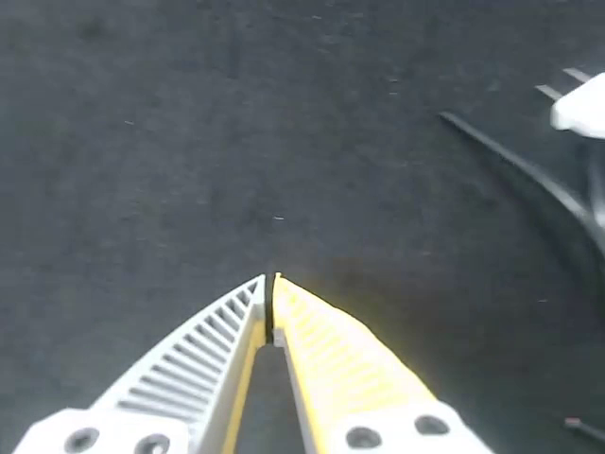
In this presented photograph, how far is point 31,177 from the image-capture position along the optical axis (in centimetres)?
17.2

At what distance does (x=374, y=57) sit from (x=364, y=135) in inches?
1.44

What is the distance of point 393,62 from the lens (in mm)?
180

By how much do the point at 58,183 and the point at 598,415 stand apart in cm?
21.2

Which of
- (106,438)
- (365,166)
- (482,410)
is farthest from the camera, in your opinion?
(365,166)

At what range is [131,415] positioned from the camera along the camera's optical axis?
7.3 centimetres

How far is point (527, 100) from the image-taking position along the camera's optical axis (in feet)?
0.571

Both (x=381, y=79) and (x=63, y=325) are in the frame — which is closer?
(x=63, y=325)

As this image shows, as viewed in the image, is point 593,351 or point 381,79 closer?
point 593,351

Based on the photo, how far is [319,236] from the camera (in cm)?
16.1

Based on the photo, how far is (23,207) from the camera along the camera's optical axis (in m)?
0.169

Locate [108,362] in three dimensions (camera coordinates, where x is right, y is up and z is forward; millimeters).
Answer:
(-65, -50, 152)

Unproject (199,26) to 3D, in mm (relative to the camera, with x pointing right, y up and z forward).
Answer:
(-40, 84, 188)

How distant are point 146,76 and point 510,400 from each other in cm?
18.5

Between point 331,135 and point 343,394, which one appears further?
point 331,135

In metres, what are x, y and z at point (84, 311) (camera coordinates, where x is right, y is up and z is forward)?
(-0.076, -0.033, 0.157)

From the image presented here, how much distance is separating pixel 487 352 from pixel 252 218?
96mm

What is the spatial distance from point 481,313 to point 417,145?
6.7 centimetres

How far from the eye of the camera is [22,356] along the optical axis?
0.506 ft

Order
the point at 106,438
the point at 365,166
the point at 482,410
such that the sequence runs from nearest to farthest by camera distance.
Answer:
1. the point at 106,438
2. the point at 482,410
3. the point at 365,166

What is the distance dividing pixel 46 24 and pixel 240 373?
180mm

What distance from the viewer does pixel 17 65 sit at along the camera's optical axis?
0.186m

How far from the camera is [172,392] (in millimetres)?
86
